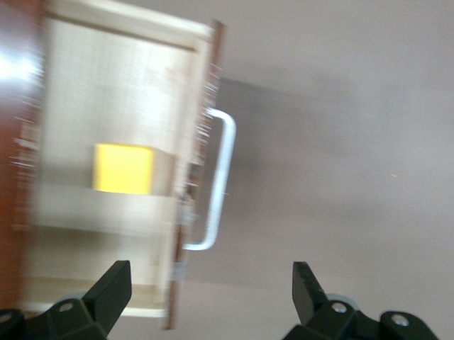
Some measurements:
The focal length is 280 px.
<question>Estimate how far the block near (123, 169) sits to the left or right of the gripper tips. Give it in mm.</question>
<answer>99 mm to the left</answer>
<question>How far forward until the jaws are level with the block near (123, 169) in mm?</question>
<answer>125 mm</answer>
